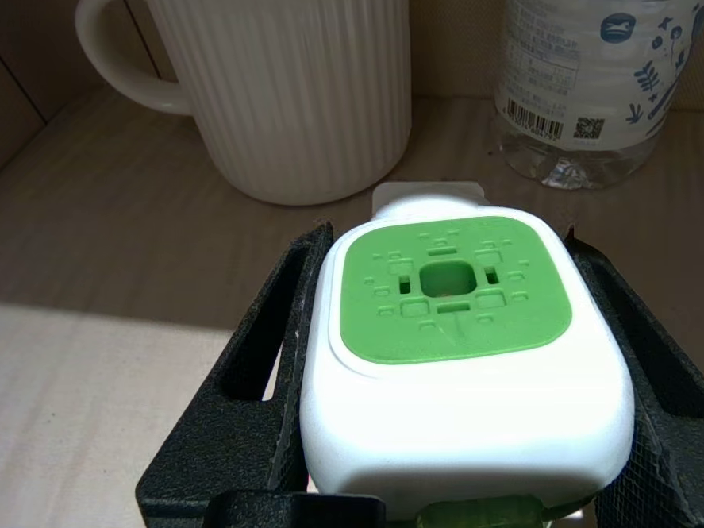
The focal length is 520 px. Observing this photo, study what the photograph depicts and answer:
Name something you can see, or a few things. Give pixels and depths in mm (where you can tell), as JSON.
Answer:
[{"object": "clear water bottle", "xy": [593, 63]}, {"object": "ribbed cream mug", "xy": [290, 80], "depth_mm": 174}]

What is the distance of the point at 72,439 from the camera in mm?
165

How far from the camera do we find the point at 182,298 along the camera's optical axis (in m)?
0.192

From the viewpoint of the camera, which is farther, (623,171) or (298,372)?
(623,171)

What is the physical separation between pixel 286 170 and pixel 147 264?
6.4 cm

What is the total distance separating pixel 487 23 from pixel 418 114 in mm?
49

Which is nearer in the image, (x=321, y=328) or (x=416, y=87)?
(x=321, y=328)

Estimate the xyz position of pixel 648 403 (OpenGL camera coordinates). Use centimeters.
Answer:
(4.2, -2.0, -6.9)

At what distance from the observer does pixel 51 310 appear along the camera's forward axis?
7.70 inches

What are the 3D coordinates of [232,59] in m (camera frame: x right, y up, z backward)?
(-0.038, 0.066, -0.171)

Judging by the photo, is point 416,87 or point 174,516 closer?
point 174,516

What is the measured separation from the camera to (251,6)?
0.156 meters

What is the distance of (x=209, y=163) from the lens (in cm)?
23.4

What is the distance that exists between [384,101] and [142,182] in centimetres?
11.1

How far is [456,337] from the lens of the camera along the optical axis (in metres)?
0.071

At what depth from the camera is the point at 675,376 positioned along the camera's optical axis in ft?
0.241

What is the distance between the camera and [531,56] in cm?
17.1
